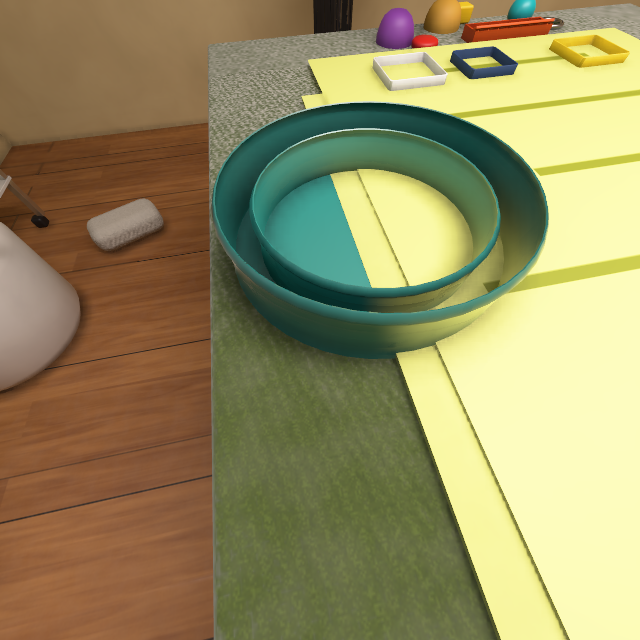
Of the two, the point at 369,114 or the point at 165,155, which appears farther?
the point at 165,155

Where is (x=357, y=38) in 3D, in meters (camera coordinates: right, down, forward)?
(0.106, -0.793, 0.800)

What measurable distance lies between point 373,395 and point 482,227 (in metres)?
0.26

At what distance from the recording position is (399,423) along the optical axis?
281 mm

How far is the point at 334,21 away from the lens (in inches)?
48.94

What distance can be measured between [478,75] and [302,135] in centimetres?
49.0

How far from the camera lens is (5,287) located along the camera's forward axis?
0.92 metres

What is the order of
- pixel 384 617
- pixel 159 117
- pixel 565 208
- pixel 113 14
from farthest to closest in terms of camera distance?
pixel 159 117 → pixel 113 14 → pixel 565 208 → pixel 384 617

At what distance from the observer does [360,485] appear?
0.837ft

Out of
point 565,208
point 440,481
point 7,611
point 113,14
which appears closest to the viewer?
point 440,481

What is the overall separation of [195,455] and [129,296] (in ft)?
2.67

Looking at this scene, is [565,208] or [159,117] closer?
[565,208]

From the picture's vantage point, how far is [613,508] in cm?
23.4

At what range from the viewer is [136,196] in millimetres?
1694

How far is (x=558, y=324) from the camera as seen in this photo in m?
0.32

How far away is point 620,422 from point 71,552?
52.33 inches

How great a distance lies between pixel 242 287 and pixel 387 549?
0.31 metres

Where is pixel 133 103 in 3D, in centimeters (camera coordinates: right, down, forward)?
(-126.7, -147.1, 193.1)

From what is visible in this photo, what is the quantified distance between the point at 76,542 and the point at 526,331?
1300mm

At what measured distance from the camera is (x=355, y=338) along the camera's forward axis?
28.3cm

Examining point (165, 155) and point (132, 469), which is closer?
point (132, 469)

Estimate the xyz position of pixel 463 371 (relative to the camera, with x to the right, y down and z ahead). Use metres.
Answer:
(0.149, 0.053, 0.294)

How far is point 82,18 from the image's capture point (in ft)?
5.16
